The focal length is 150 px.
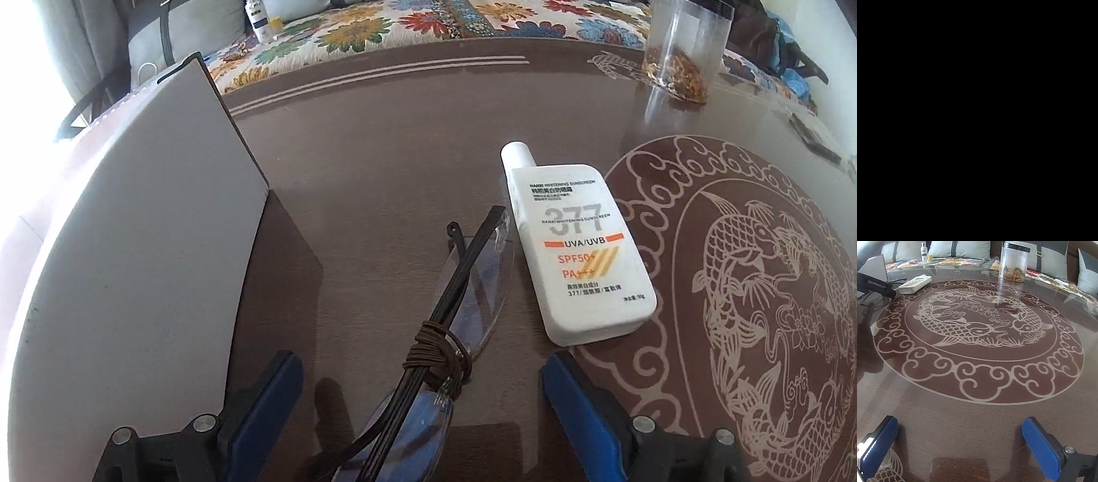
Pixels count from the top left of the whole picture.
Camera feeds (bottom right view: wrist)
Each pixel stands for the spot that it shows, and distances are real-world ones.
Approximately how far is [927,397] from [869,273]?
41.0 centimetres

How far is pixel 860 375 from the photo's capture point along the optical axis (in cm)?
12.7

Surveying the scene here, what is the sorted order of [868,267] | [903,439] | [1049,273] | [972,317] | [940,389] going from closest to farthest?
[903,439], [940,389], [972,317], [868,267], [1049,273]

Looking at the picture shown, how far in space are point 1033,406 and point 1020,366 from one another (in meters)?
0.046

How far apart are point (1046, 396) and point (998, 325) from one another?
4.59 inches

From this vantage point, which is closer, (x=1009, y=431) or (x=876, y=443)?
(x=876, y=443)

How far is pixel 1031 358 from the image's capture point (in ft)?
0.544

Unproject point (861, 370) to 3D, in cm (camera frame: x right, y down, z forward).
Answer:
(-13.1, 0.7, 13.1)

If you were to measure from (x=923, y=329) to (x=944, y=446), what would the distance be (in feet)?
0.482

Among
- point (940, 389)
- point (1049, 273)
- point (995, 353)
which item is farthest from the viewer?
point (1049, 273)

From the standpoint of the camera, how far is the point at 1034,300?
11.62 inches

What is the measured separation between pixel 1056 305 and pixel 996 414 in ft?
1.038

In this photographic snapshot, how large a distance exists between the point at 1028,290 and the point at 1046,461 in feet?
1.244

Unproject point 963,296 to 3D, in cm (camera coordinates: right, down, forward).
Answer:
(-2.4, -12.6, 26.5)

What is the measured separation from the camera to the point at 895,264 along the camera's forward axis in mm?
943

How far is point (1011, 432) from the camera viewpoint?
10.7 cm

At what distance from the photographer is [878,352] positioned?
5.95 inches

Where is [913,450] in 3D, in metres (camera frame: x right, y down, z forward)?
(-0.047, 0.067, 0.089)

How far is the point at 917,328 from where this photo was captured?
0.610ft

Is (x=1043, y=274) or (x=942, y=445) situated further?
(x=1043, y=274)

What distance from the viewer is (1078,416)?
0.121 m

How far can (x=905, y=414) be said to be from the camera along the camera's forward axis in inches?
4.21

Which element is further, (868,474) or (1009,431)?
(1009,431)
